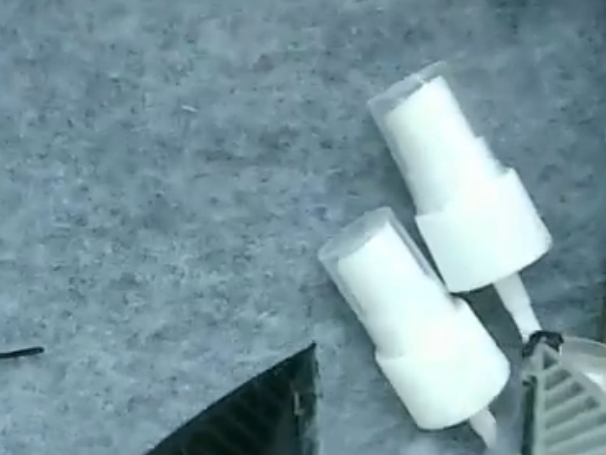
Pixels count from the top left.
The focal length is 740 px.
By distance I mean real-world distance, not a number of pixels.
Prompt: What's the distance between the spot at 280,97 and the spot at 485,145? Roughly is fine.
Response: 4 centimetres.

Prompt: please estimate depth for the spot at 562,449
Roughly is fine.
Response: 10 centimetres.

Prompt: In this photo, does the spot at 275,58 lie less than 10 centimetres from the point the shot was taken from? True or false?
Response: False.

